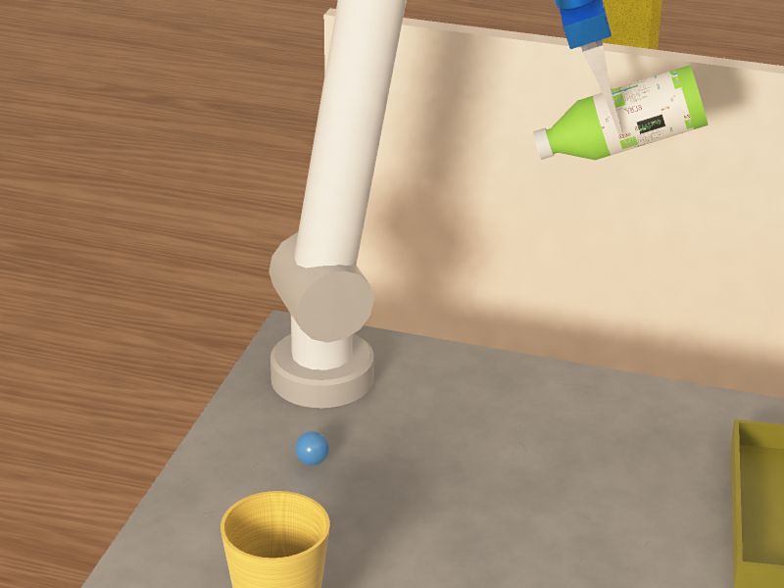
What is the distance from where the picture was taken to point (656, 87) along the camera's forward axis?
174.2 cm

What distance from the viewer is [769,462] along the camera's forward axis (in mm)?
1687

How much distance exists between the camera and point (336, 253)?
1.693m

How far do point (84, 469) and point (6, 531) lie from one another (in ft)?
0.602

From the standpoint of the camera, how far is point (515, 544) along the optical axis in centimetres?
158.5

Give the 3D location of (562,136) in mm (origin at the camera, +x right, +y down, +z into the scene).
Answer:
(171, -158, 1767)

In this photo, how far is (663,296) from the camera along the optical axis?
6.609 ft

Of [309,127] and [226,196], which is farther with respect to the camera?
[309,127]

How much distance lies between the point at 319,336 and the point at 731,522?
43.1 centimetres

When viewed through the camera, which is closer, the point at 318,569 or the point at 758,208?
the point at 318,569

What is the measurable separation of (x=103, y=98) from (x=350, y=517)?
2.553m

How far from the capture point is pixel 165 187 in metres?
3.641

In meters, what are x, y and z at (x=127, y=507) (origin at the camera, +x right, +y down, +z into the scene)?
(-0.412, 0.333, 2.744)

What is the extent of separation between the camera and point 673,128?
174.8 centimetres

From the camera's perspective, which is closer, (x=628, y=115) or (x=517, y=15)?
(x=628, y=115)

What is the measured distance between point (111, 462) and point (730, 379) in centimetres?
117.7

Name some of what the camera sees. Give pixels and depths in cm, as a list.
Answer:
- bottle [636,115]: 174.1 cm

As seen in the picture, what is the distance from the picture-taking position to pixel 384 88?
1628 mm
